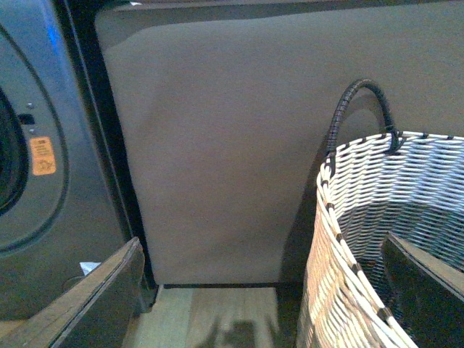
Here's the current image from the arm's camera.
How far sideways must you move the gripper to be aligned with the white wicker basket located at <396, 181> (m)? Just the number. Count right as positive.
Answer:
0.218
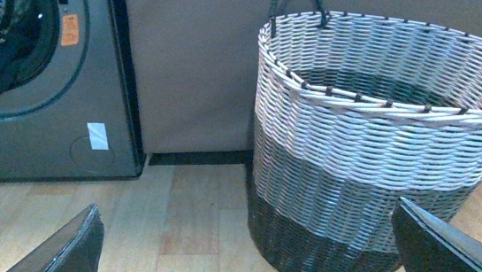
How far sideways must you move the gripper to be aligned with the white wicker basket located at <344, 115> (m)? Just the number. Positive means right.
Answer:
0.164
